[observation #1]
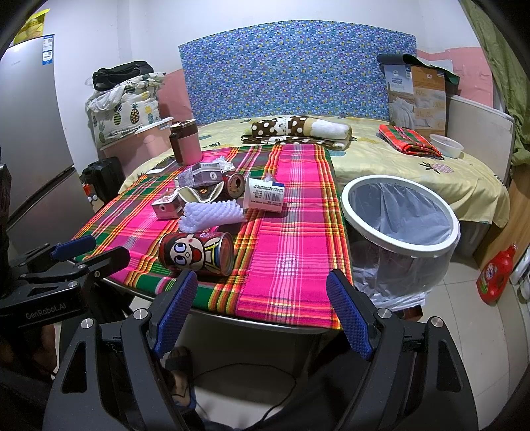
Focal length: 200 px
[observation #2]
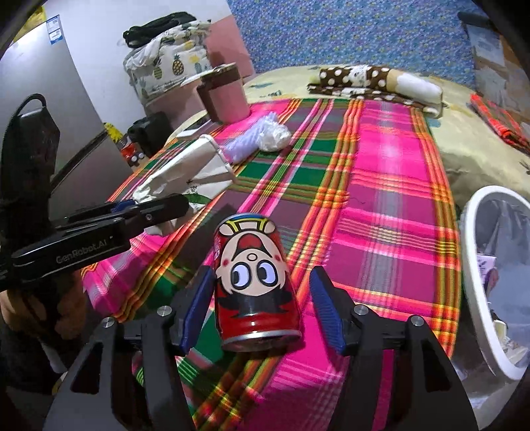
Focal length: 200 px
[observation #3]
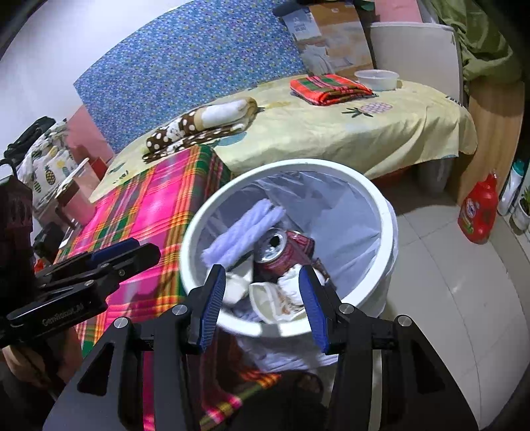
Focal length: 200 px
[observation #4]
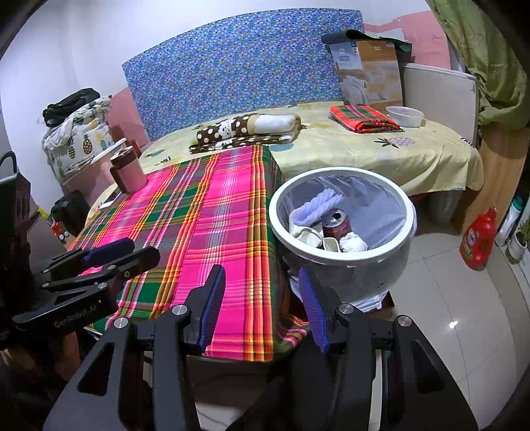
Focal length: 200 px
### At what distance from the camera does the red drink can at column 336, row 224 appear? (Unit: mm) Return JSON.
{"value_mm": 311}

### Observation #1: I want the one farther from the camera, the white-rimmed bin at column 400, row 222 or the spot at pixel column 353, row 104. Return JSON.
{"value": "spot at pixel column 353, row 104"}

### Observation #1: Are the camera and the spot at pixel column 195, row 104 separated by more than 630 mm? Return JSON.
{"value": true}

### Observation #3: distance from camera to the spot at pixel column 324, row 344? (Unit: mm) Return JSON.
{"value_mm": 64}

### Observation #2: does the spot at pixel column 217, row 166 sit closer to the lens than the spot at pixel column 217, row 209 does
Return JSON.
{"value": true}

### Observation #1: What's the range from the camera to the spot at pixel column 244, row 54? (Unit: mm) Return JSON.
{"value_mm": 1186}

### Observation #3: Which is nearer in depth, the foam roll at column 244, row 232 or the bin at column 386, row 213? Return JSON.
{"value": "bin"}

